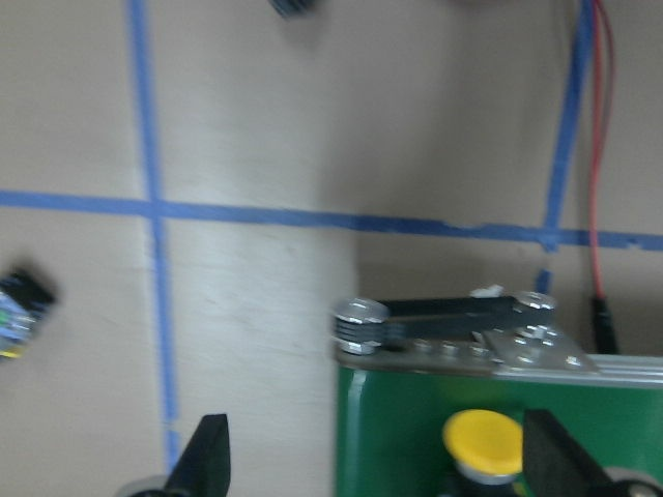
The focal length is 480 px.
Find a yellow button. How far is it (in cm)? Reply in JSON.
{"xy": [482, 439], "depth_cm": 23.6}
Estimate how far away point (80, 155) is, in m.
0.283
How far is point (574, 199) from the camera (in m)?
0.285
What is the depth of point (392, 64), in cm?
26.4
